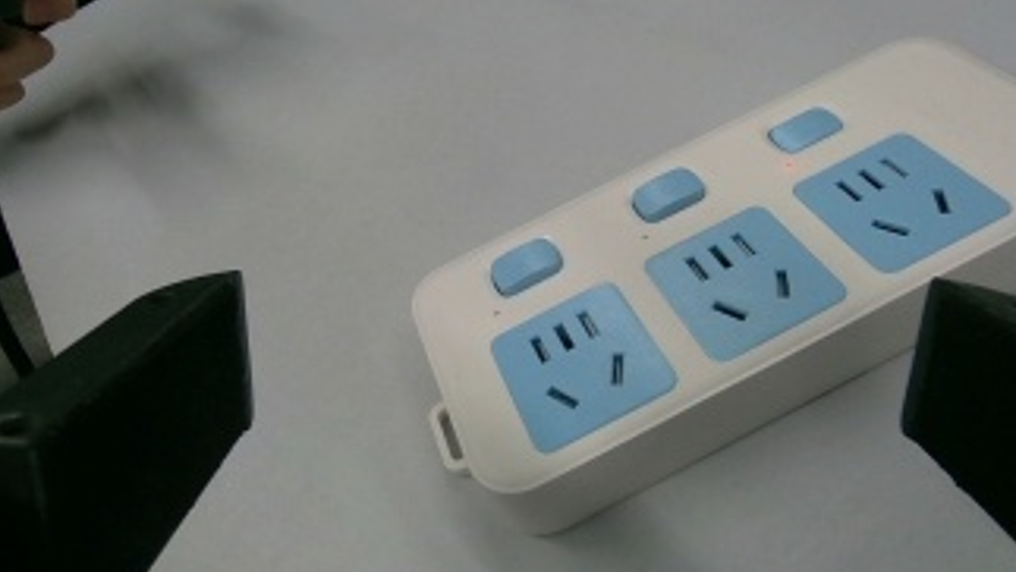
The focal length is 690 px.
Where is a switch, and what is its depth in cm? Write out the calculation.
Position in the image: (665, 196)
Edge pixels: (637, 209), (696, 179)
Size in pixels = sqrt((696 - 637)**2 + (209 - 179)**2) = 66 px
Physical size ~ 1.7 cm
Depth = focal length * physical size / size in pixels = 690 * 1.7 / 66 = 17.8 cm
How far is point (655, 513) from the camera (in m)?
0.158
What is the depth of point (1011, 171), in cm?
15.5
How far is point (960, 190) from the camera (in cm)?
15.5
